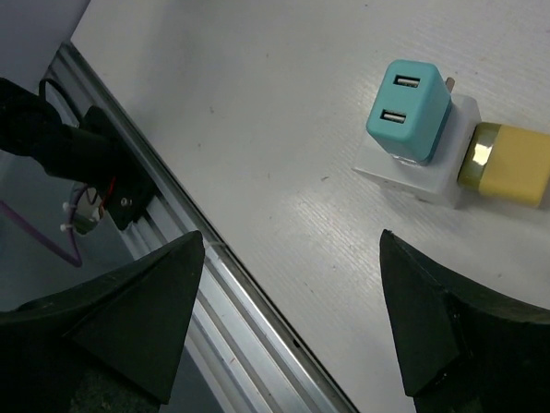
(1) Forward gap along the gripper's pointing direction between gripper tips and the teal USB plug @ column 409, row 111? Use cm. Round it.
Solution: Still 6 centimeters.
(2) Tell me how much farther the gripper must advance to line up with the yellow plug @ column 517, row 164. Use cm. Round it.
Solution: I'd say 6 centimeters.
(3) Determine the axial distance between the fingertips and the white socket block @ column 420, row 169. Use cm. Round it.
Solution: About 6 centimeters.
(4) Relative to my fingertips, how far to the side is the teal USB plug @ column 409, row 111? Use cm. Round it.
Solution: Something like 5 centimeters to the right.
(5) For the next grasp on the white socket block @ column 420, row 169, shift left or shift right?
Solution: That's right.
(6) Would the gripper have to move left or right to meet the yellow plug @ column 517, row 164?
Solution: For the yellow plug @ column 517, row 164, it's right.
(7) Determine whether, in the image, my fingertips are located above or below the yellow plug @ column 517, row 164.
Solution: The fingertips appear below the yellow plug @ column 517, row 164 in the image.
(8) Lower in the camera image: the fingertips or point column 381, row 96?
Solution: In the camera image, the fingertips appear lower than point column 381, row 96.
